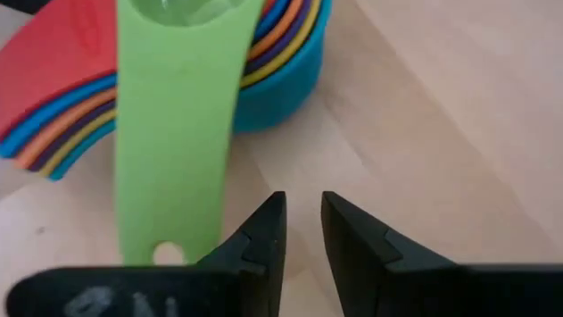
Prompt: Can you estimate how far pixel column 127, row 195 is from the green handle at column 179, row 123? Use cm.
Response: Just about 2.6 cm.

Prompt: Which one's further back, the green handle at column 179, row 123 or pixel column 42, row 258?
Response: Pixel column 42, row 258, it's more distant.

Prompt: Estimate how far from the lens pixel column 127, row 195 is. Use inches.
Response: It's roughly 3.3 in from the lens.

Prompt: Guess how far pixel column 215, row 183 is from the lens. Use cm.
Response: I'd say 8.1 cm.

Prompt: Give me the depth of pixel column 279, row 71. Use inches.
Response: The depth is 3.9 in.

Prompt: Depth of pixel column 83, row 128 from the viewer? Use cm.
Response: Looks like 10.5 cm.

